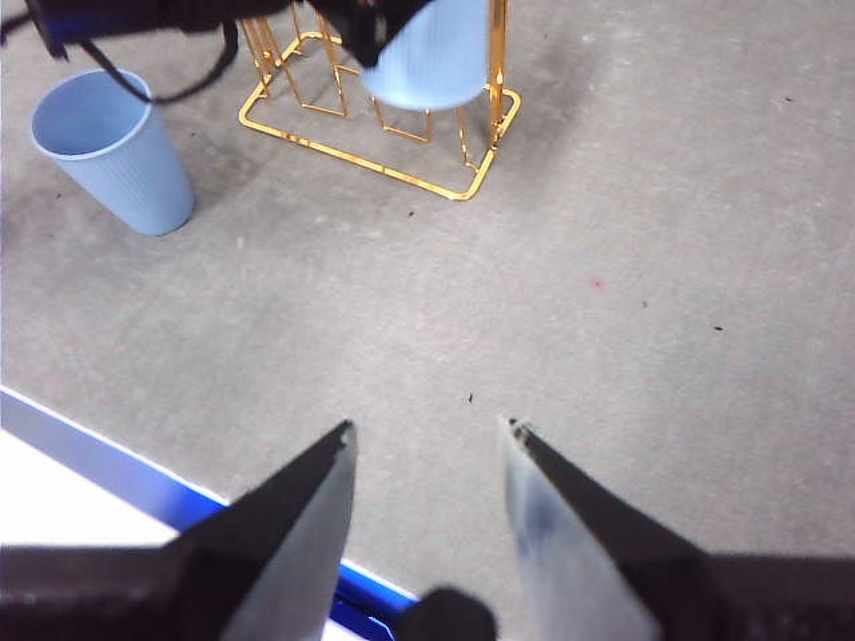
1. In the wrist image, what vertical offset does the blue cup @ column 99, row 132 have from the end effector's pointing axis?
up by 3.8 cm
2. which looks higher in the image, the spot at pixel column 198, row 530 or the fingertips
the fingertips
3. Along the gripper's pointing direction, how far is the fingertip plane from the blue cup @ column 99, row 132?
35.8 cm
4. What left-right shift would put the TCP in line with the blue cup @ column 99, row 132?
left by 25.3 cm
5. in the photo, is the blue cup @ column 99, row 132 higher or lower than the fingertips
higher
